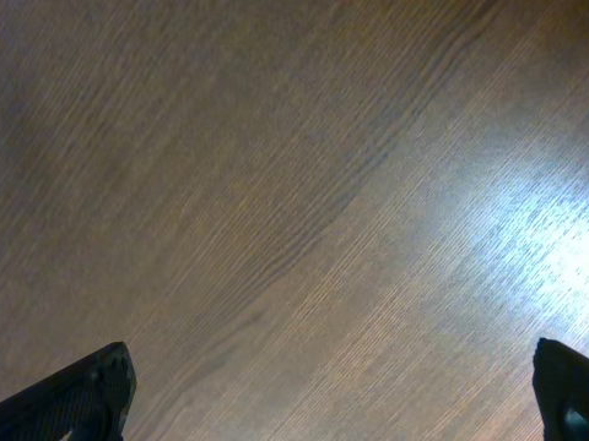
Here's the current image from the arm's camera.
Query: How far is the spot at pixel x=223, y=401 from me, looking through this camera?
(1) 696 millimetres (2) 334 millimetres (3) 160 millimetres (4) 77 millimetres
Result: 2
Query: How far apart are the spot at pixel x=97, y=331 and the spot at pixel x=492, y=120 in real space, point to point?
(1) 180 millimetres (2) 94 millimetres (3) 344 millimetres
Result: 3
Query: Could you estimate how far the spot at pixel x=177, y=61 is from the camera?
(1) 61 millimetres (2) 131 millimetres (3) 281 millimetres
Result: 3
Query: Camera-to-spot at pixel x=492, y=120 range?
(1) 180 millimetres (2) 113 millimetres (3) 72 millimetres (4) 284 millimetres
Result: 4
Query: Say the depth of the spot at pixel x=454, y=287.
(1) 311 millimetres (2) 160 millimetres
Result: 1
